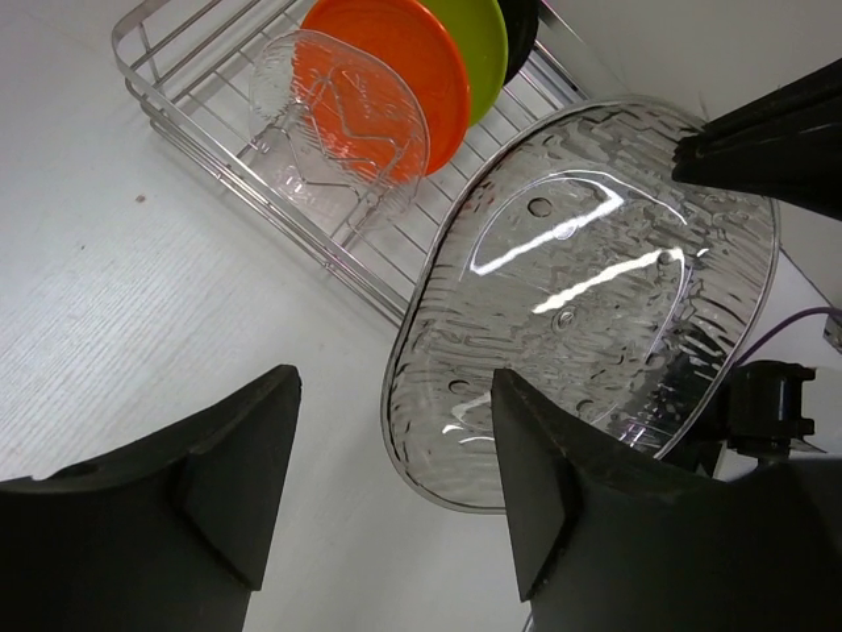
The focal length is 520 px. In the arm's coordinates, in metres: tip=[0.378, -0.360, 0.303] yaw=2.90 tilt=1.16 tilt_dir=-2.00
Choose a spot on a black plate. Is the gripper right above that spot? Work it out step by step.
Black plate: at (524, 29)
Where the gripper would land: (392, 379)
Gap right in the image ≈ 0.176 m
Gap up in the image ≈ 0.323 m
Image right, in the arm's axes = (cos(yaw), sin(yaw)) = (cos(2.90), sin(2.90)) = (-0.971, 0.239)
Image up, in the arm's axes = (-sin(yaw), cos(yaw)) = (-0.239, -0.971)
Move = gap right * image right + gap up * image up = 0.176 * (-0.971, 0.239) + 0.323 * (-0.239, -0.971) = (-0.248, -0.272) m
New position = tip + move = (0.378, -0.360) + (-0.248, -0.272) = (0.130, -0.632) m
Length of the move = sqrt((-0.248)^2 + (-0.272)^2) = 0.368 m
Lined up (within 0.02 m)? 0.368 >= 0.02, so no
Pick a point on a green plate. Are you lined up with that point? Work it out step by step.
Green plate: at (475, 25)
Where the gripper would land: (392, 379)
Gap right in the image ≈ 0.123 m
Gap up in the image ≈ 0.299 m
Image right, in the arm's axes = (cos(yaw), sin(yaw)) = (cos(2.90), sin(2.90)) = (-0.971, 0.239)
Image up, in the arm's axes = (-sin(yaw), cos(yaw)) = (-0.239, -0.971)
Move = gap right * image right + gap up * image up = 0.123 * (-0.971, 0.239) + 0.299 * (-0.239, -0.971) = (-0.191, -0.261) m
New position = tip + move = (0.378, -0.360) + (-0.191, -0.261) = (0.187, -0.621) m
Length of the move = sqrt((-0.191)^2 + (-0.261)^2) = 0.323 m
Lined up (within 0.02 m)? 0.323 >= 0.02, so no
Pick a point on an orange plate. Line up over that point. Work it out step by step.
Orange plate: at (399, 32)
Where the gripper would land: (392, 379)
Gap right in the image ≈ 0.059 m
Gap up in the image ≈ 0.269 m
Image right, in the arm's axes = (cos(yaw), sin(yaw)) = (cos(2.90), sin(2.90)) = (-0.971, 0.239)
Image up, in the arm's axes = (-sin(yaw), cos(yaw)) = (-0.239, -0.971)
Move = gap right * image right + gap up * image up = 0.059 * (-0.971, 0.239) + 0.269 * (-0.239, -0.971) = (-0.122, -0.247) m
New position = tip + move = (0.378, -0.360) + (-0.122, -0.247) = (0.256, -0.607) m
Length of the move = sqrt((-0.122)^2 + (-0.247)^2) = 0.275 m
Lined up before the move (within 0.02 m)? 0.275 >= 0.02, so no
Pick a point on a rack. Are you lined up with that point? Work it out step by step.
Rack: at (188, 71)
Where the gripper would land: (392, 379)
Gap right in the image ≈ -0.081 m
Gap up in the image ≈ 0.282 m
Image right, in the arm's axes = (cos(yaw), sin(yaw)) = (cos(2.90), sin(2.90)) = (-0.971, 0.239)
Image up, in the arm's axes = (-sin(yaw), cos(yaw)) = (-0.239, -0.971)
Move = gap right * image right + gap up * image up = -0.081 * (-0.971, 0.239) + 0.282 * (-0.239, -0.971) = (0.011, -0.293) m
New position = tip + move = (0.378, -0.360) + (0.011, -0.293) = (0.389, -0.653) m
Length of the move = sqrt(0.011^2 + (-0.293)^2) = 0.293 m
Lined up (within 0.02 m)? 0.293 >= 0.02, so no
